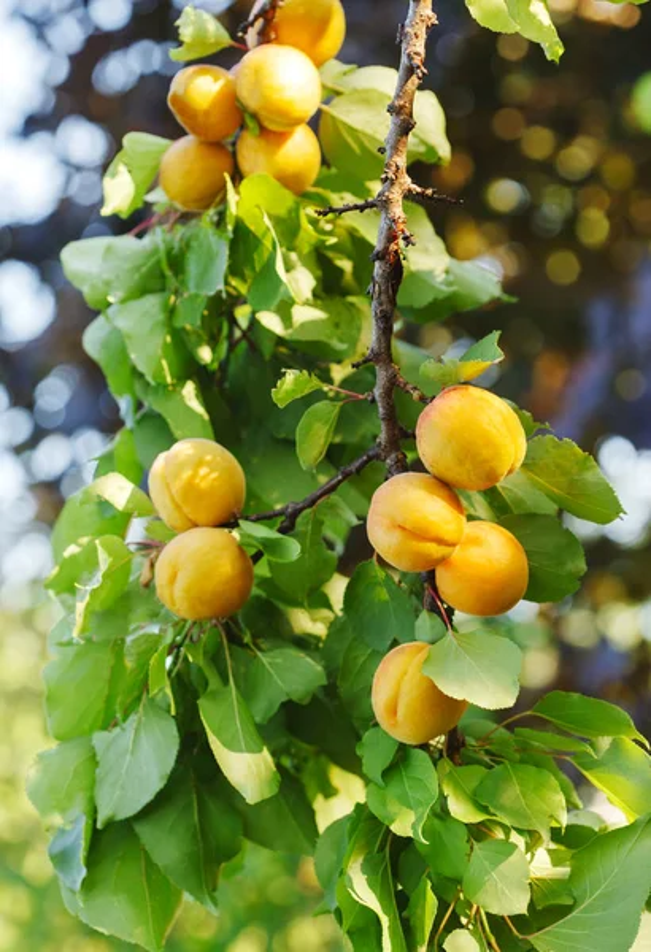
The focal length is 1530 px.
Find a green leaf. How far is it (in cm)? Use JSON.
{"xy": [191, 833], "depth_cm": 68.7}
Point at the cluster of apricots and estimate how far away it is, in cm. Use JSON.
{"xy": [446, 545], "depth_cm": 60.2}
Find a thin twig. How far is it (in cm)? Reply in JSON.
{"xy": [318, 494], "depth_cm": 65.5}
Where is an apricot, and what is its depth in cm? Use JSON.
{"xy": [470, 438], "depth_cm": 59.1}
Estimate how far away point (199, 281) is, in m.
0.735
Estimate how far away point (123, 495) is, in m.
0.699
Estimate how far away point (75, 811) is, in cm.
69.4
